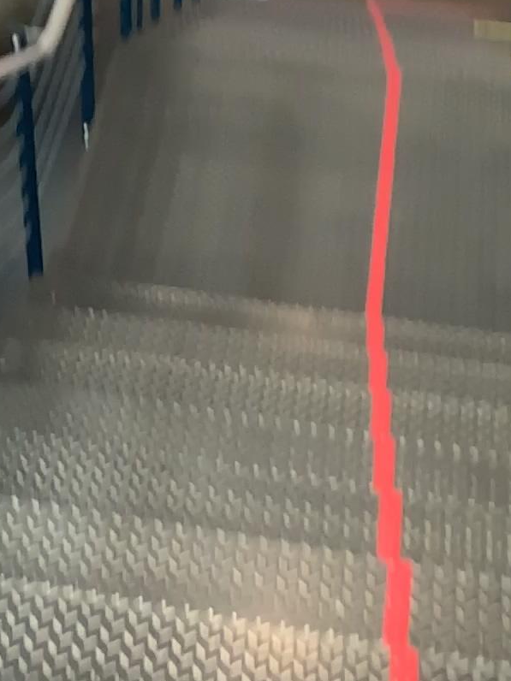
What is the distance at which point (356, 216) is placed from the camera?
497cm

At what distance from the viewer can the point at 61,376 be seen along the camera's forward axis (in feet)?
12.2

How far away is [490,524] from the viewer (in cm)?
315

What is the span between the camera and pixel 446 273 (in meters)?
4.83

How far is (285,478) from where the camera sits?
3.23 m

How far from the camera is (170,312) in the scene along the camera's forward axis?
4.38 meters

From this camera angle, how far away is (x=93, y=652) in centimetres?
243

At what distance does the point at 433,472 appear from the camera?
3418 mm

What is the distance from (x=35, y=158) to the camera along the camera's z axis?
183 inches
